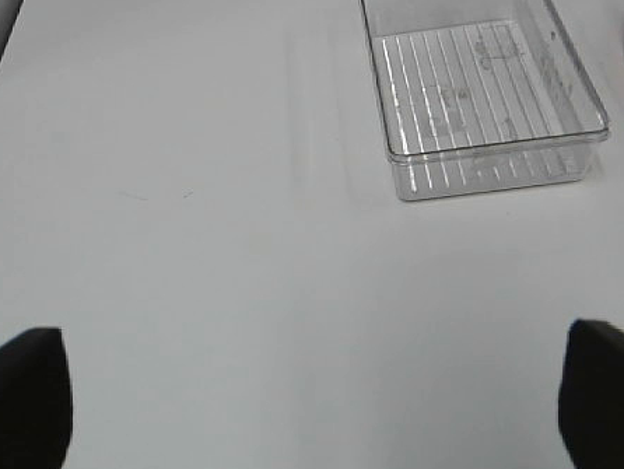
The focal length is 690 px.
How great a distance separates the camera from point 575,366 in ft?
0.384

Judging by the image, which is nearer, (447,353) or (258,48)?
(447,353)

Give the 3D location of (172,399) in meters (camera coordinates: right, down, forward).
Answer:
(-0.076, 0.090, 0.386)

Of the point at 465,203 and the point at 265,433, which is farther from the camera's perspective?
the point at 465,203

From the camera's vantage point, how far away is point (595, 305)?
0.392 meters

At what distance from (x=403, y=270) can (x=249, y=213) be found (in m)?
0.110

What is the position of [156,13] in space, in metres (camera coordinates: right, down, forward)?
(-0.139, -0.196, 0.604)

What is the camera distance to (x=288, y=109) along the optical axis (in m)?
0.513

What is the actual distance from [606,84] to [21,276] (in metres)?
0.423

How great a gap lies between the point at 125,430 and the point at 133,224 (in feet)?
0.461

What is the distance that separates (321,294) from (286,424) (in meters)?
0.080

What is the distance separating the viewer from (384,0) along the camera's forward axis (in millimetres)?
533

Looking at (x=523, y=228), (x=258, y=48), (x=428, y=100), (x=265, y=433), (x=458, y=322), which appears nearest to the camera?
(x=265, y=433)

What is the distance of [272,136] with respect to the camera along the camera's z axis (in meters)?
0.500

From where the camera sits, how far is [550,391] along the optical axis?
0.365 metres

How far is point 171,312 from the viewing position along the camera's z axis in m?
0.419

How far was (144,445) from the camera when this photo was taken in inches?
14.67

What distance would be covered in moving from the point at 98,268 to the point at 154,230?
0.139 feet

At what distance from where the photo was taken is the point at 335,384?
0.380 m

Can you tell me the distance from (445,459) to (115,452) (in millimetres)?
170

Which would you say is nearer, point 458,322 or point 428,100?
point 458,322

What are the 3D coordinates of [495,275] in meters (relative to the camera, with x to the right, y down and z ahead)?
(0.109, 0.024, 0.410)

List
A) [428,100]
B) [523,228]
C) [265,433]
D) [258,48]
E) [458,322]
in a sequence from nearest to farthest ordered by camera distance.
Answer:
1. [265,433]
2. [458,322]
3. [523,228]
4. [428,100]
5. [258,48]
